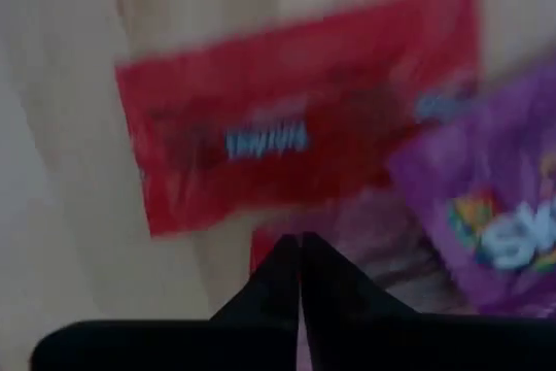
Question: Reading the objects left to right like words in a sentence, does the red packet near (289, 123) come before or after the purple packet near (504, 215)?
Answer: before

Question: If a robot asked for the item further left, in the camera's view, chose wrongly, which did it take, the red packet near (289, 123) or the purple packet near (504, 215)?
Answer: the purple packet

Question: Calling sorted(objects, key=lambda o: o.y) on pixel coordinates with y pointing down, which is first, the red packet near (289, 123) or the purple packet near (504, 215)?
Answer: the red packet

